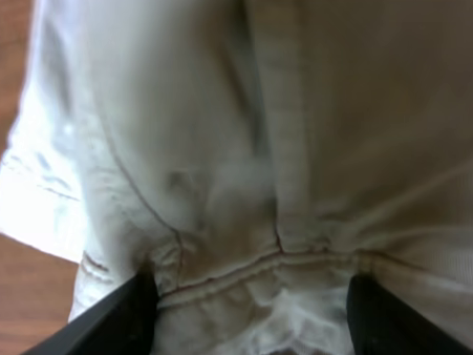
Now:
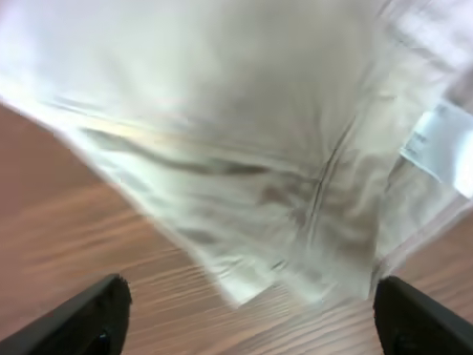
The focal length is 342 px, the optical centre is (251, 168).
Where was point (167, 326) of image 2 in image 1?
out of view
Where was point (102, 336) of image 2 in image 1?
on the gripper
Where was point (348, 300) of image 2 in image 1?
out of view
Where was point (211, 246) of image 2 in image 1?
out of view
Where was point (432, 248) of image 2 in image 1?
out of view
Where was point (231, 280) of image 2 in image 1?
out of view
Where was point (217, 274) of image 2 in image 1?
out of view
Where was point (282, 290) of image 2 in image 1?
out of view
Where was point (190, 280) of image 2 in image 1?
out of view
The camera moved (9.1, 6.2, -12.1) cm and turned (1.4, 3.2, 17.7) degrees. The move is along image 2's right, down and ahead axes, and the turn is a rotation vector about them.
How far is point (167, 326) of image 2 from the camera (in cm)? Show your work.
Same point in image 1: out of view, so can't triangulate
Depth ≈ 29.0 cm
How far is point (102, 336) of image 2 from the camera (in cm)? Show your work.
Same point in image 1: it moves with the camera, so can't triangulate
Depth ≈ 8.0 cm
